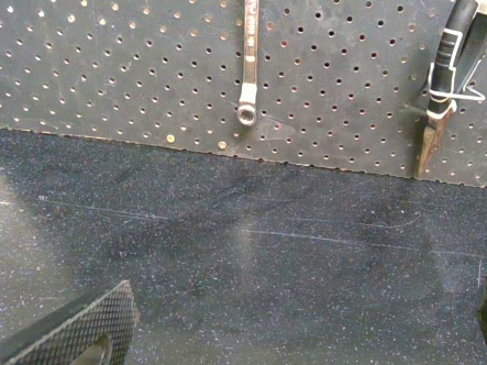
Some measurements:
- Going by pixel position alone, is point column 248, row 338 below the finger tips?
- Yes.
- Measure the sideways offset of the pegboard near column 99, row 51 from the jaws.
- Left by 19.2 cm.
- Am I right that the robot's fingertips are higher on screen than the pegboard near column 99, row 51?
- No.
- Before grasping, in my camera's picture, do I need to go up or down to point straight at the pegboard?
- Up.
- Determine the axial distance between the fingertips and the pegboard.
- 24.4 cm.
